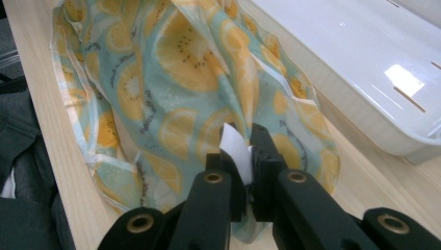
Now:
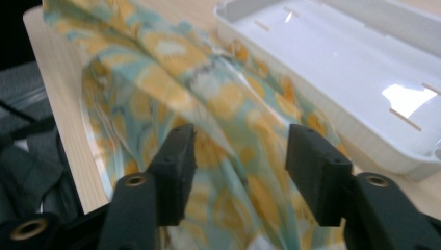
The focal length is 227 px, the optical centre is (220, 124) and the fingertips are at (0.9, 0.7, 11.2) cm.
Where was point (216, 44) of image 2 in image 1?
out of view
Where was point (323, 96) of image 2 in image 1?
[326, 66]
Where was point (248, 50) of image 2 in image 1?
[237, 5]
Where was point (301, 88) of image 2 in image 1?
[290, 52]
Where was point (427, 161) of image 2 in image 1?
[432, 144]
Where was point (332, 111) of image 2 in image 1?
[333, 84]
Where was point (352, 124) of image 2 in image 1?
[354, 99]
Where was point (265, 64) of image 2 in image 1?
[254, 21]
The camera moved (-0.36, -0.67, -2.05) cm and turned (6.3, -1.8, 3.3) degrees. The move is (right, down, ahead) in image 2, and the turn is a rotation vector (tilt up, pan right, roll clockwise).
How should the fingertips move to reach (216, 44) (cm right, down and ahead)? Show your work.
Same point in image 1: out of view, so can't triangulate
Depth ≈ 33.4 cm
Right of the camera ≈ -0.5 cm
Down from the camera ≈ -11.9 cm
Offset = (right, down, depth) - fingertips = (-0.5, -11.9, 33.4) - (0.9, 0.7, 11.2) = (-1.4, -12.6, 22.2) cm
If I closed now, would that point be between the fingertips? no
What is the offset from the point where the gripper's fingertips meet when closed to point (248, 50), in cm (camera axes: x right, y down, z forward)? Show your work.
Same point in image 1: (237, 5)
Lens distortion: too large to triangulate
Depth ≈ 29.1 cm
Right of the camera = (x - centre x) × depth / focal length = (248 - 220) × 29.1 / 227 = 3.6 cm
Down from the camera = (y - centre y) × depth / focal length = (50 - 124) × 29.1 / 227 = -9.5 cm
Offset = (right, down, depth) - fingertips = (3.6, -9.5, 29.1) - (0.9, 0.7, 11.2) = (2.7, -10.2, 17.9) cm
If I closed now, would that point be between the fingertips? no
